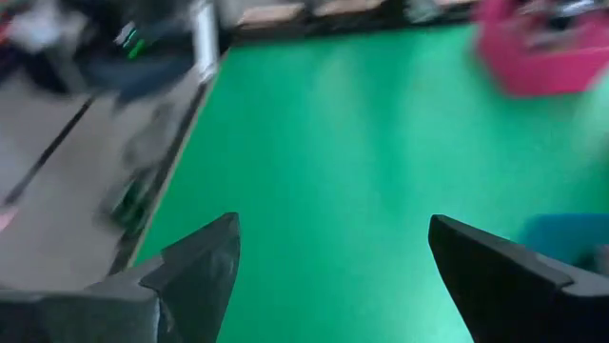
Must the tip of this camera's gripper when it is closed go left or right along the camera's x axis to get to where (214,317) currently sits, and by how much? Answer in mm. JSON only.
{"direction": "left", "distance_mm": 37}

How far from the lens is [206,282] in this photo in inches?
3.16

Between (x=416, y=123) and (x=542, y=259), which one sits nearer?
(x=542, y=259)

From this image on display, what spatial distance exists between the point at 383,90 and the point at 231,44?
1.162 feet

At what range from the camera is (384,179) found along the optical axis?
365 mm

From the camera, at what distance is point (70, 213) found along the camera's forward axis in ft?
4.909

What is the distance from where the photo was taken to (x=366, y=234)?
0.322m

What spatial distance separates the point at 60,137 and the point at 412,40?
2.225 meters

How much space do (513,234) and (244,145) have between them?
338mm

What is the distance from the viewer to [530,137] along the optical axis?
0.377m

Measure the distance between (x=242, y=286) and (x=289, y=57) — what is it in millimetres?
429

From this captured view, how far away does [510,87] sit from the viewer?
0.442 m

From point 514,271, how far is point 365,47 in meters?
0.562

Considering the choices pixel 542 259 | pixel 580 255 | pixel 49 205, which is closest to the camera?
pixel 542 259

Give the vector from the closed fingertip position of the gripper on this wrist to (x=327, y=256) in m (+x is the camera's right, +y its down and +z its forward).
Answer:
(0.009, 0.067, 0.203)

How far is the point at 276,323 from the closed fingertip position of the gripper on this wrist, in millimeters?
209

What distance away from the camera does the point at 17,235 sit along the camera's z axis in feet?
4.757

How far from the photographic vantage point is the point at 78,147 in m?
1.832

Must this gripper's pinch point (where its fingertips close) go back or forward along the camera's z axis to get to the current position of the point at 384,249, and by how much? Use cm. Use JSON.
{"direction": "forward", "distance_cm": 20.0}

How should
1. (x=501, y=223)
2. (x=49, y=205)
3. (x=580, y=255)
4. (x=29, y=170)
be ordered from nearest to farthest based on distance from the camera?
(x=580, y=255), (x=501, y=223), (x=49, y=205), (x=29, y=170)

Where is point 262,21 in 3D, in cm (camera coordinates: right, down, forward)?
(-10.0, -32.8, 66.6)

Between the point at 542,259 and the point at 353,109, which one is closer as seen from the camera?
the point at 542,259

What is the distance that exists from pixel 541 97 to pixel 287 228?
1.280 ft

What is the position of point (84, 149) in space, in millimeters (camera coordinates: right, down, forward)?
(-1330, -140, 1810)

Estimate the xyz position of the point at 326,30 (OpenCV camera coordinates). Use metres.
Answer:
(0.038, -0.293, 0.629)

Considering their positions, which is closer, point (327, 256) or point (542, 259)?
point (542, 259)

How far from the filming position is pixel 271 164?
40.5 centimetres
